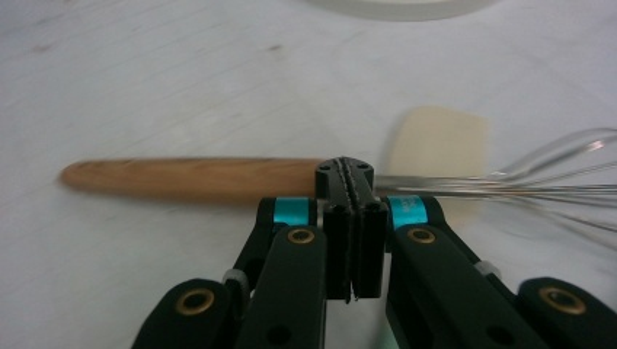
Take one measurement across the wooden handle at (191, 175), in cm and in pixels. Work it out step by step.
Actual span ≈ 1.8 cm
Opposite edges: (191, 159), (191, 201)
Apparent span = 201 - 159 = 42 px
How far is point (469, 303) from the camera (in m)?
0.052
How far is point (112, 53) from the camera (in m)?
0.179
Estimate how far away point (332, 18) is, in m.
0.195
